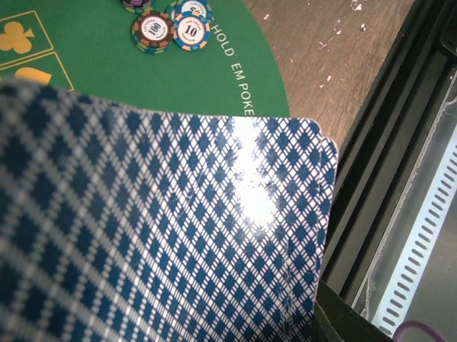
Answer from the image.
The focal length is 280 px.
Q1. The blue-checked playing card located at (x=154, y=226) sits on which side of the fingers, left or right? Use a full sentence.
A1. In the photo, the blue-checked playing card located at (x=154, y=226) is found to the left of the gripper.

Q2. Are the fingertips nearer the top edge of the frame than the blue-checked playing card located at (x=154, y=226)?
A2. No.

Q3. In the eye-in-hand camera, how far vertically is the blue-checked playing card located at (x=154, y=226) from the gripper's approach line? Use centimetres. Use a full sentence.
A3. The TCP, moving up or down in the tool frame to center on the blue-checked playing card located at (x=154, y=226), needs to go 4.1cm up.

